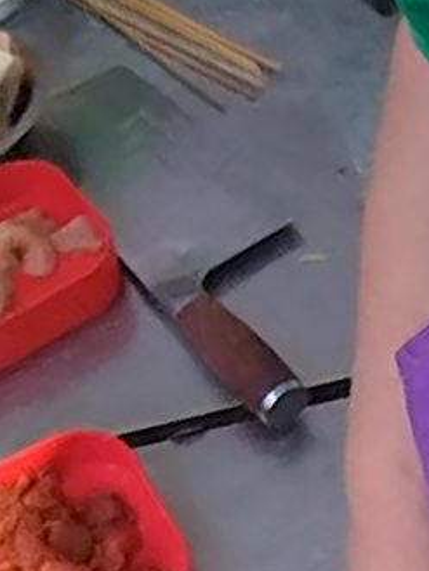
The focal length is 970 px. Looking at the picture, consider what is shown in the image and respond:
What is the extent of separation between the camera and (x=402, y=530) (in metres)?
0.323

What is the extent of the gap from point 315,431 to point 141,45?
38.6 centimetres

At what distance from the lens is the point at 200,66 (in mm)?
756

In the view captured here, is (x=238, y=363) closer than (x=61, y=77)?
Yes

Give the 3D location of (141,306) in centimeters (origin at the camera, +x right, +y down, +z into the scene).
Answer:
(-4.3, 1.3, 59.3)

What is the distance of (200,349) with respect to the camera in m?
0.560

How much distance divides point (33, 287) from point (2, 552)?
0.630ft

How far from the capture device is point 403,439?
0.329 m

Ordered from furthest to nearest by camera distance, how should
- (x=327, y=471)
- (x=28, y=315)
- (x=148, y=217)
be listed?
(x=148, y=217) → (x=28, y=315) → (x=327, y=471)

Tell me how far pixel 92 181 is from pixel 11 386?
0.522 ft

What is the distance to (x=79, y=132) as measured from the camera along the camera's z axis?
702mm

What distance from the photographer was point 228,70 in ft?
2.445

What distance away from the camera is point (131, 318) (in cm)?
59.3

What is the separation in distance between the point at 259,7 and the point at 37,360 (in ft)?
1.184

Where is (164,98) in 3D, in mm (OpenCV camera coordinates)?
(-35, -134, 741)

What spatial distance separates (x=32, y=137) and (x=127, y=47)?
0.152 metres

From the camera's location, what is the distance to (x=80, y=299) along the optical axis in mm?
600

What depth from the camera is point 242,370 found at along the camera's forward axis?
53.9 centimetres

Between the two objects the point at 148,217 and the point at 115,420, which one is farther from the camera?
the point at 148,217

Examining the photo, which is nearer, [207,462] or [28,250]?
[207,462]

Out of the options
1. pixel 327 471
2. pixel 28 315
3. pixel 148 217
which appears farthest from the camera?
pixel 148 217

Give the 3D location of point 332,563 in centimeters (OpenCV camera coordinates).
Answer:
(5.8, 13.7, 46.7)

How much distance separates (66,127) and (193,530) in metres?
0.322
